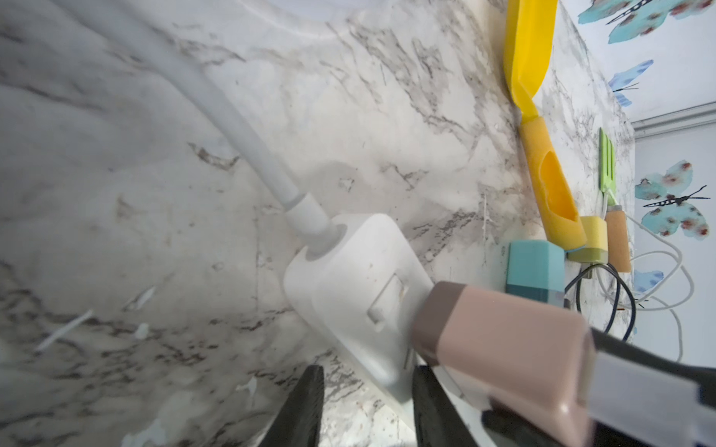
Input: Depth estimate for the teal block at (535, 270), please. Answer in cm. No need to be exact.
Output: 17
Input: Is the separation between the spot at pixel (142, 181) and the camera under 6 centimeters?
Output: no
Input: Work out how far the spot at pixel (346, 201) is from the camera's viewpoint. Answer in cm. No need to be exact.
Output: 11
